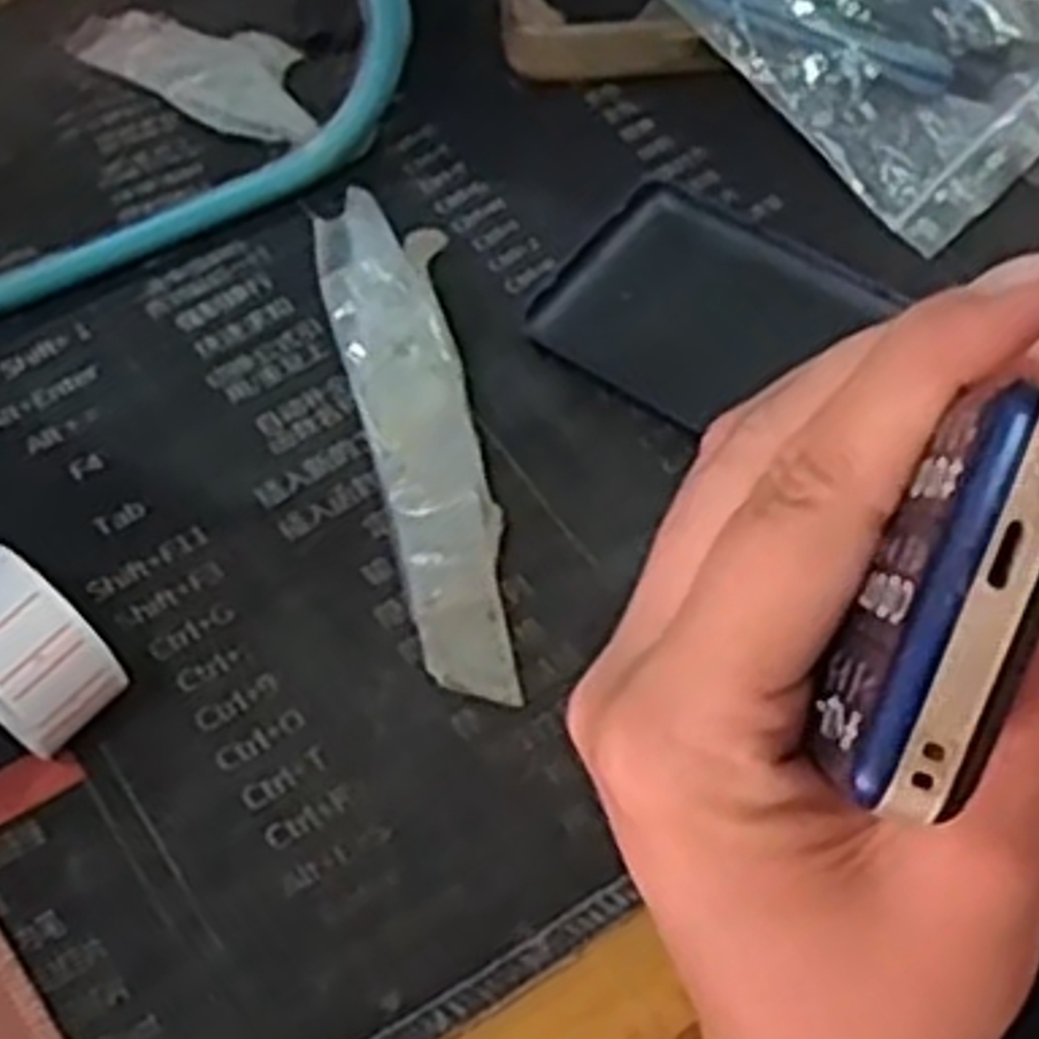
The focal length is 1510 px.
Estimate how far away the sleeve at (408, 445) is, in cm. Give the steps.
Edge pixels: (368, 193), (471, 698)
Real size ≈ 11.4 cm
Apparent size = √((471 - 368)² + (698 - 193)²) = 515 px
Depth = focal length × real size / apparent size = 1510 × 11.4 / 515 = 33.4 cm
